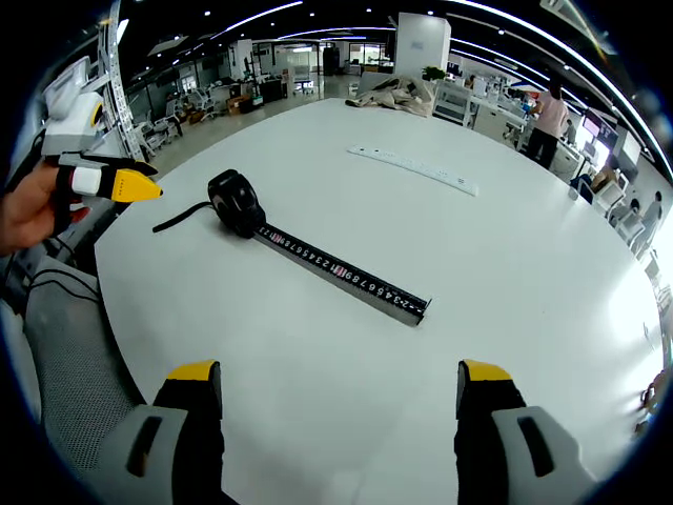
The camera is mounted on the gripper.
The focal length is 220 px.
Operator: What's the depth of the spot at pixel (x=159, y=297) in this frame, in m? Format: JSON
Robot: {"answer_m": 0.233}
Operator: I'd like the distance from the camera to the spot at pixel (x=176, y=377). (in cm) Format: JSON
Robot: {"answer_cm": 7.1}
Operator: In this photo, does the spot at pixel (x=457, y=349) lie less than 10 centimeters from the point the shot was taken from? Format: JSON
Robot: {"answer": false}
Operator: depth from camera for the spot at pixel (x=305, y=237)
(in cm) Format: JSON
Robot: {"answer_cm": 29.9}
